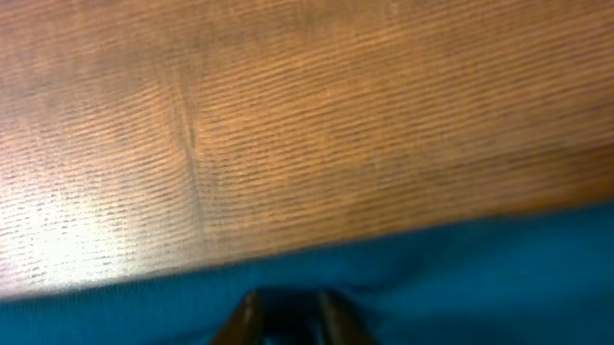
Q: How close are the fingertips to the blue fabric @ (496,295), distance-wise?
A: around 57 millimeters
